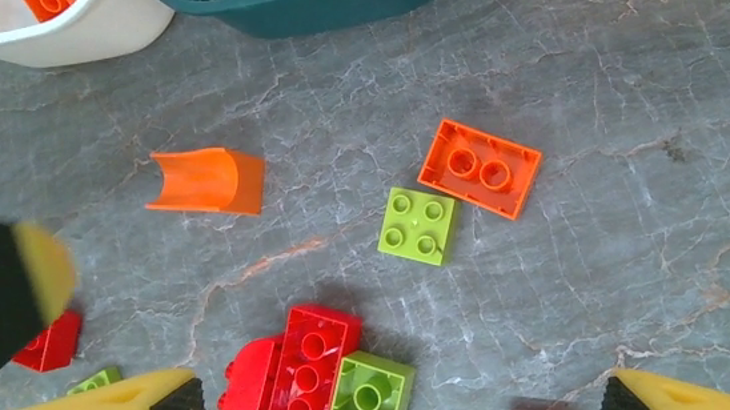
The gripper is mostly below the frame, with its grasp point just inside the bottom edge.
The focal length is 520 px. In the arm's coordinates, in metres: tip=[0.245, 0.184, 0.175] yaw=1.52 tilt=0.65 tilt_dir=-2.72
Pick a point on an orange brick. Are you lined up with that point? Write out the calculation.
Orange brick: at (481, 168)
Where the gripper would land, going straight down: (513, 310)
Offset right in the picture ≈ -0.009 m
Offset up in the picture ≈ 0.064 m
Picture right, in the arm's axes = (cos(yaw), sin(yaw)) = (cos(1.52), sin(1.52)) = (0.051, 0.999)
Picture up, in the arm's axes = (-sin(yaw), cos(yaw)) = (-0.999, 0.051)
Move = offset right * picture right + offset up * picture up = -0.009 * (0.051, 0.999) + 0.064 * (-0.999, 0.051) = (-0.064, -0.006) m
New position = tip + move = (0.245, 0.184) + (-0.064, -0.006) = (0.181, 0.178) m
Distance to move = sqrt((-0.064)^2 + (-0.006)^2) = 0.064 m
Lined up (within 0.02 m)? 0.064 >= 0.02, so no
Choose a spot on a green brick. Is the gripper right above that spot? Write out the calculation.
Green brick: at (370, 394)
Where the gripper would land, going straight down: (513, 310)
Offset right in the picture ≈ -0.064 m
Offset up in the picture ≈ -0.040 m
Picture right, in the arm's axes = (cos(yaw), sin(yaw)) = (cos(1.52), sin(1.52)) = (0.051, 0.999)
Picture up, in the arm's axes = (-sin(yaw), cos(yaw)) = (-0.999, 0.051)
Move = offset right * picture right + offset up * picture up = -0.064 * (0.051, 0.999) + (-0.040) * (-0.999, 0.051) = (0.037, -0.066) m
New position = tip + move = (0.245, 0.184) + (0.037, -0.066) = (0.282, 0.118) m
Distance to move = sqrt(0.037^2 + (-0.066)^2) = 0.076 m
Lined up (within 0.02 m)? 0.076 >= 0.02, so no
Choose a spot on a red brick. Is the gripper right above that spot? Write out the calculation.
Red brick: at (312, 374)
Where the gripper would land, going straight down: (513, 310)
Offset right in the picture ≈ -0.093 m
Offset up in the picture ≈ -0.033 m
Picture right, in the arm's axes = (cos(yaw), sin(yaw)) = (cos(1.52), sin(1.52)) = (0.051, 0.999)
Picture up, in the arm's axes = (-sin(yaw), cos(yaw)) = (-0.999, 0.051)
Move = offset right * picture right + offset up * picture up = -0.093 * (0.051, 0.999) + (-0.033) * (-0.999, 0.051) = (0.028, -0.095) m
New position = tip + move = (0.245, 0.184) + (0.028, -0.095) = (0.273, 0.089) m
Distance to move = sqrt(0.028^2 + (-0.095)^2) = 0.099 m
Lined up (within 0.02 m)? 0.099 >= 0.02, so no
